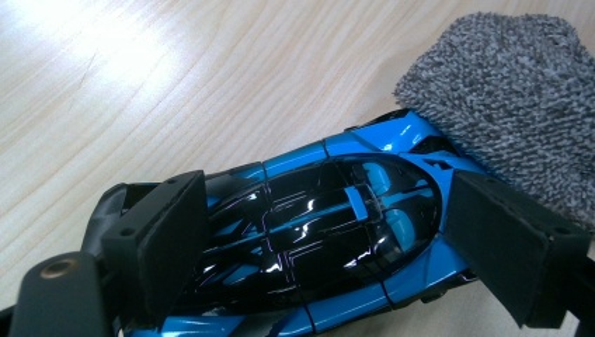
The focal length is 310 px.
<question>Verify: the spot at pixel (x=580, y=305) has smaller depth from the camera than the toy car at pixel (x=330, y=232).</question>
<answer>Yes.</answer>
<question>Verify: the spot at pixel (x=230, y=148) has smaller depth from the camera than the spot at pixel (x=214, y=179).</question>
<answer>No.</answer>
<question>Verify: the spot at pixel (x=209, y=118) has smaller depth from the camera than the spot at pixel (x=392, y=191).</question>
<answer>No.</answer>
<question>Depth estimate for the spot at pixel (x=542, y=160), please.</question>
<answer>About 4.0 in.</answer>
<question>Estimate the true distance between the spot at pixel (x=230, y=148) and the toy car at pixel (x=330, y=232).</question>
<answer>About 2.9 in.</answer>
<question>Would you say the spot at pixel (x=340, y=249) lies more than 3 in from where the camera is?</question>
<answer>Yes.</answer>
